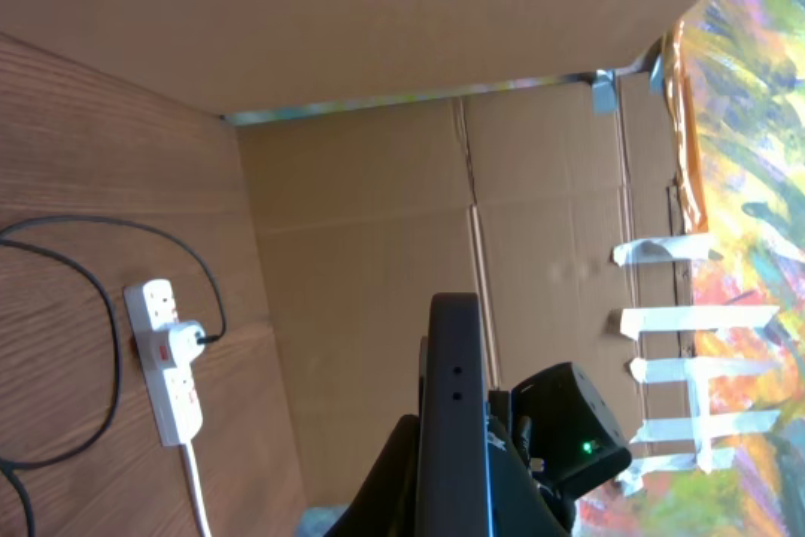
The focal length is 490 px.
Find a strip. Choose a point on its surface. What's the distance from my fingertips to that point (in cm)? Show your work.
Where the fingertips would meet: pixel (454, 440), depth: about 9.5 cm
Strip: pixel (684, 318), depth: about 98.9 cm
Ahead = object depth - fingertip depth = 98.9 - 9.5 = 89.4 cm
Right of the fingertips: about 46.4 cm
Down from the fingertips: about 6.7 cm
Straight-line distance = sqrt(ahead^2 + right^2 + down^2) = sqrt(89.4^2 + 46.4^2 + 6.7^2) = 100.9 cm
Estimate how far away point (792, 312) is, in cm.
99.5
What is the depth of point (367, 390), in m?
1.003
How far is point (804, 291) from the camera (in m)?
0.988
